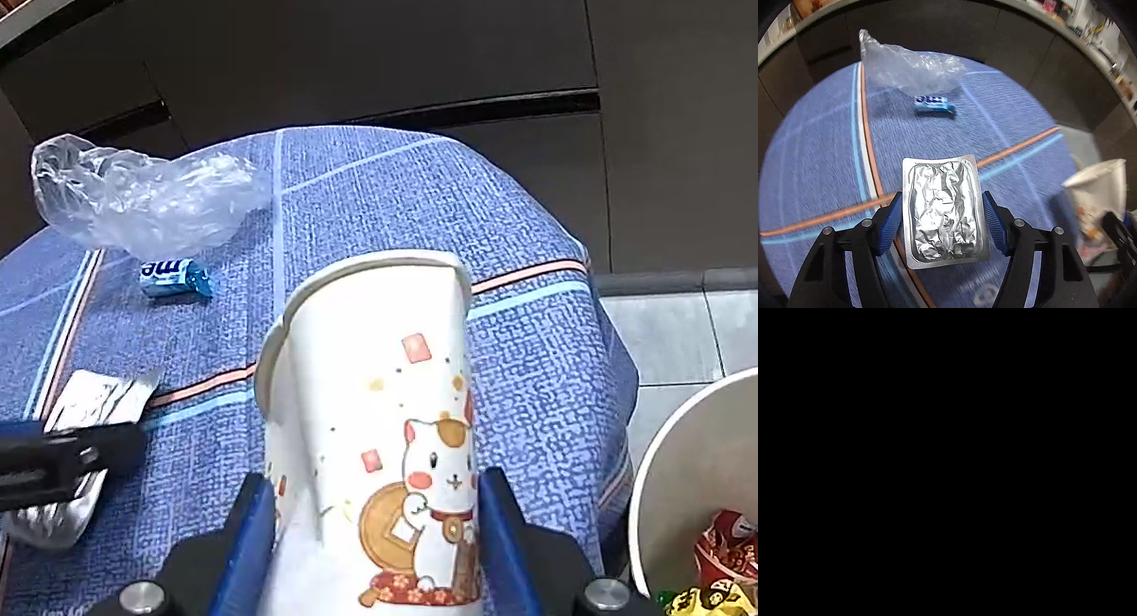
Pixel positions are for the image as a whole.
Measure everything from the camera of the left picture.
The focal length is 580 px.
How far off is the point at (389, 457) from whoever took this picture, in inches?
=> Looks like 4.2 inches.
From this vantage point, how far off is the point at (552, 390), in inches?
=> Close to 7.8 inches.
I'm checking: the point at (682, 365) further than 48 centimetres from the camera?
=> yes
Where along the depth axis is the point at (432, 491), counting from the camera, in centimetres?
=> The depth is 10.5 centimetres.
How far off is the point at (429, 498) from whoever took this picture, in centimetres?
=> Close to 10.4 centimetres.
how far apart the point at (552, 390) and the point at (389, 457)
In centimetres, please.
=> Estimated: 10.8 centimetres.
